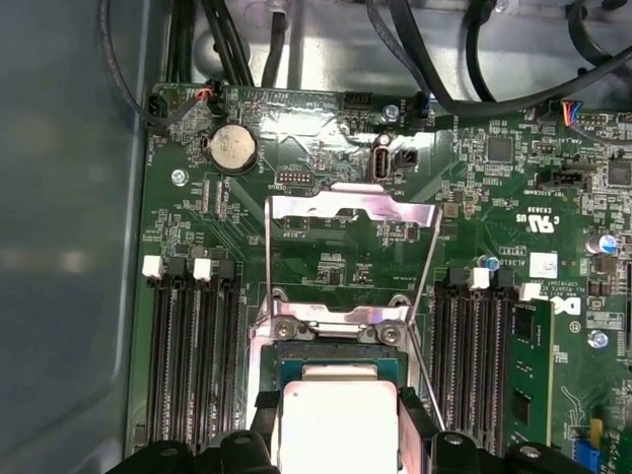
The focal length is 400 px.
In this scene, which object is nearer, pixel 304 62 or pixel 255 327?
pixel 255 327

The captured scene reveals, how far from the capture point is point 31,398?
0.12m

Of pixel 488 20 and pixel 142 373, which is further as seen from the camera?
pixel 488 20

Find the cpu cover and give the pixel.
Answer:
[355, 205]

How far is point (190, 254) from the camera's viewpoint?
0.590ft

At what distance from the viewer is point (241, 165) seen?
0.18 meters

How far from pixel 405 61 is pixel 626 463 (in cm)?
17.7

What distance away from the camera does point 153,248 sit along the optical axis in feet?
0.59

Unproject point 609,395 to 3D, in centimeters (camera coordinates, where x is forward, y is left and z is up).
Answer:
(18.2, -13.4, -7.3)

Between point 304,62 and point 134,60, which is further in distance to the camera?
point 304,62

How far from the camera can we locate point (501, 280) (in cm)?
16.5

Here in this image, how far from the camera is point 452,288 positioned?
172 mm

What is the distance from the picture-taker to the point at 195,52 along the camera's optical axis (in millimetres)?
202

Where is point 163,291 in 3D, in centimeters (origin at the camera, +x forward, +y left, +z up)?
(17.4, 6.6, -2.4)

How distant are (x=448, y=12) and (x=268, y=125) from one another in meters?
0.11

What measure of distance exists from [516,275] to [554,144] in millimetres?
64

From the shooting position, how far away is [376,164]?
0.573 feet

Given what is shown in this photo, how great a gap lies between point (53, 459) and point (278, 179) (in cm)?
13.2
